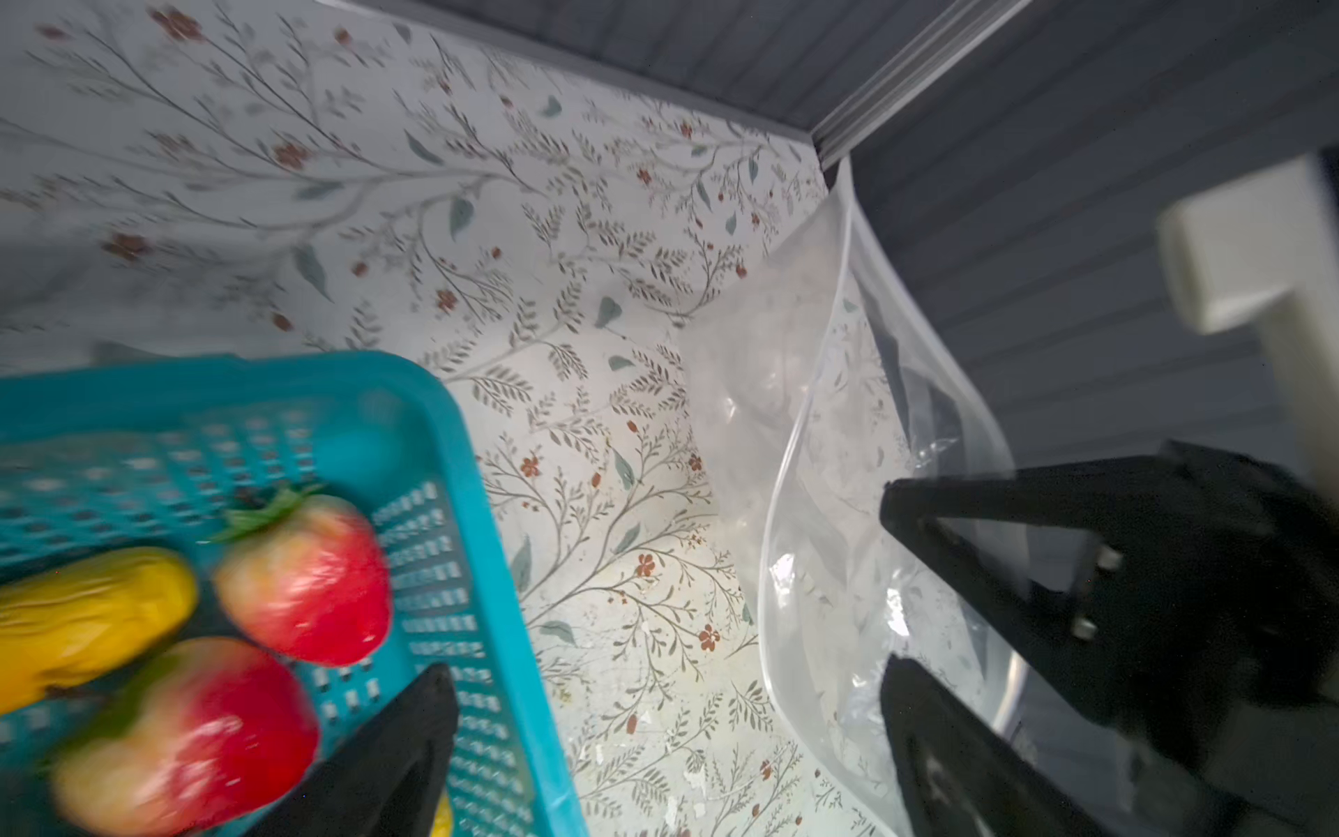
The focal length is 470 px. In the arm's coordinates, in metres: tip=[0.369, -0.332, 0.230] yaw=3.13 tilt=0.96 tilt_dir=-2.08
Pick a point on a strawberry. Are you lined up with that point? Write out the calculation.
Strawberry: pixel (304, 577)
Where the gripper would land, going straight down: (501, 645)
Offset right in the image ≈ -0.066 m
Offset up in the image ≈ 0.024 m
Image right, in the arm's axes = (cos(yaw), sin(yaw)) = (cos(3.13), sin(3.13)) = (-1.000, 0.012)
Image up, in the arm's axes = (-sin(yaw), cos(yaw)) = (-0.012, -1.000)
Move = offset right × image right + offset up × image up = -0.066 × (-1.000, 0.012) + 0.024 × (-0.012, -1.000) = (0.066, -0.025) m
New position = tip + move = (0.369, -0.332) + (0.066, -0.025) = (0.435, -0.357) m
Length of the move = √(0.066² + (-0.025)²) = 0.071 m
Lined up (within 0.02 m)? 0.071 ≥ 0.02, so no
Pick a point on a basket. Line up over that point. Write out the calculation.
Basket: pixel (132, 448)
Where the gripper would land, going straight down: (501, 645)
Offset right in the image ≈ -0.117 m
Offset up in the image ≈ 0.059 m
Image right, in the arm's axes = (cos(yaw), sin(yaw)) = (cos(3.13), sin(3.13)) = (-1.000, 0.012)
Image up, in the arm's axes = (-sin(yaw), cos(yaw)) = (-0.012, -1.000)
Move = offset right × image right + offset up × image up = -0.117 × (-1.000, 0.012) + 0.059 × (-0.012, -1.000) = (0.116, -0.060) m
New position = tip + move = (0.369, -0.332) + (0.116, -0.060) = (0.485, -0.392) m
Length of the move = √(0.116² + (-0.060)²) = 0.131 m
Already lined up (within 0.02 m)? 0.131 ≥ 0.02, so no
